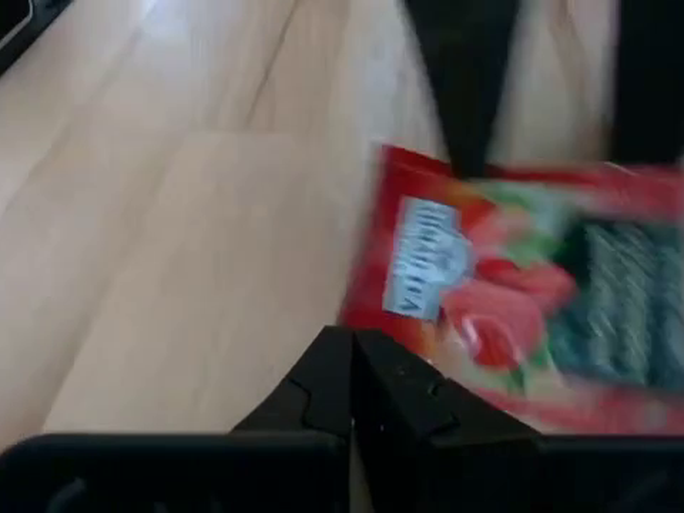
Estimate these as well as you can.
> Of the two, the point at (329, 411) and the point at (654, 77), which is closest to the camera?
The point at (329, 411)
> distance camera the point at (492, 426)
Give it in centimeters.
Approximately 6.2 centimeters
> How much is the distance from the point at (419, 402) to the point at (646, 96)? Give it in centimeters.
Approximately 10.7 centimeters
